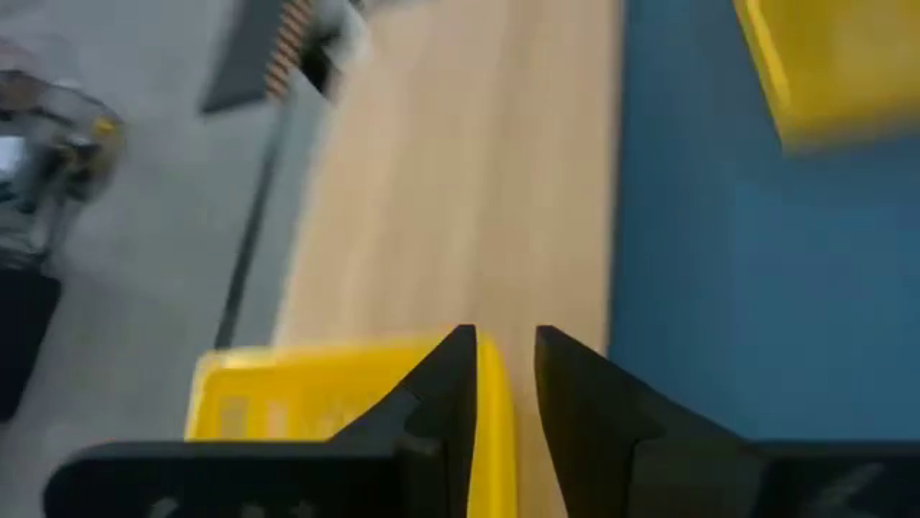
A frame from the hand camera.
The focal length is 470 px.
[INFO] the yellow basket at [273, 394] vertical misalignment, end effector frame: Down: 8.3 centimetres.
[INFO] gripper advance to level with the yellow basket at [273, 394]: 9.5 centimetres.
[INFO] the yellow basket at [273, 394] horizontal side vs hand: Left.
